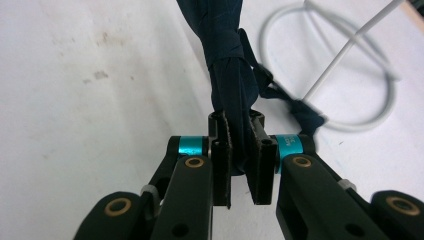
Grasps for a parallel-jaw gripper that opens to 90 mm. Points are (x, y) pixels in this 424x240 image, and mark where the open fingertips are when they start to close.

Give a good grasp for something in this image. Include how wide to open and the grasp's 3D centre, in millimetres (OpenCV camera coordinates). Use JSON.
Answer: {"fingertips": [[319, 54], [343, 74]], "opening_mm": 28, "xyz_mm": [109, -51, 198]}

